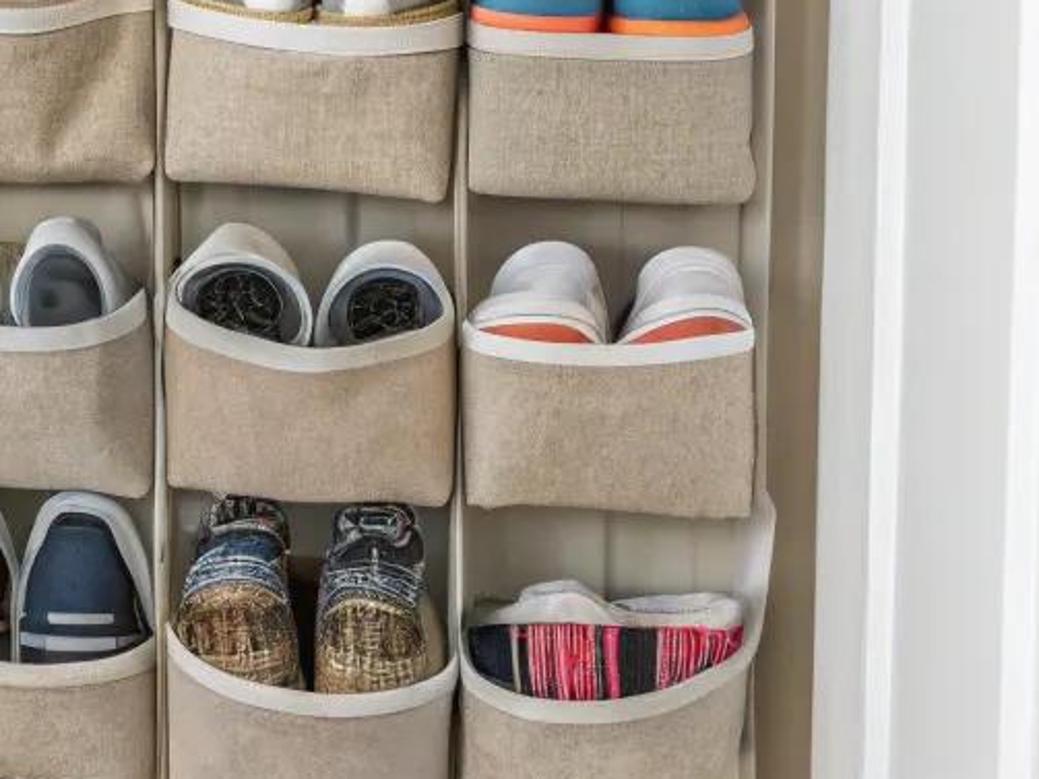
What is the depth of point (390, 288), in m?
1.67
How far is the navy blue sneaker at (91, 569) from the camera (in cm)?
171.9
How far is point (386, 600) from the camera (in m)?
1.68
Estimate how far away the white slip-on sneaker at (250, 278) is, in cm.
167.6
